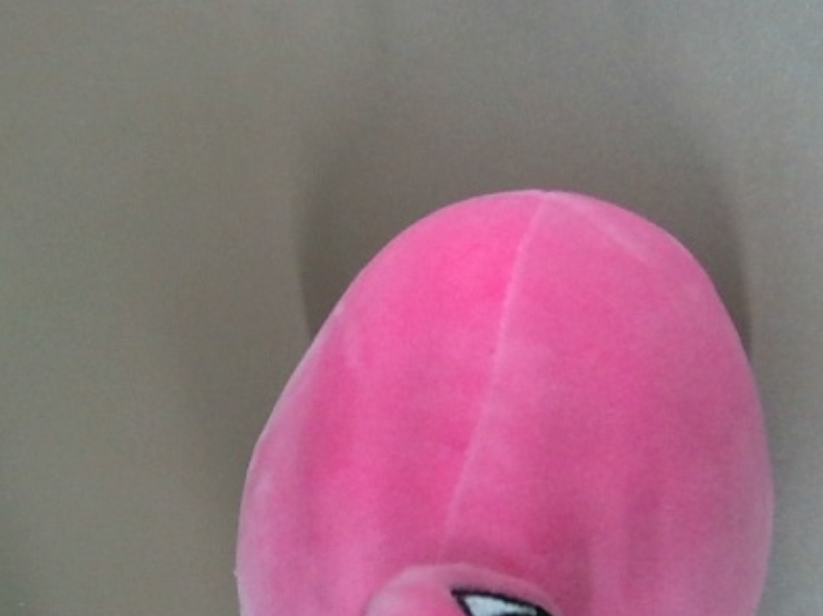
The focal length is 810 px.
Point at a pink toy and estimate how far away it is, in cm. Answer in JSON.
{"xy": [508, 483], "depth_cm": 15.1}
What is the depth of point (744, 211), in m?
0.234
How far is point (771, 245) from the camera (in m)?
0.235
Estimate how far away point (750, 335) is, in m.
0.245
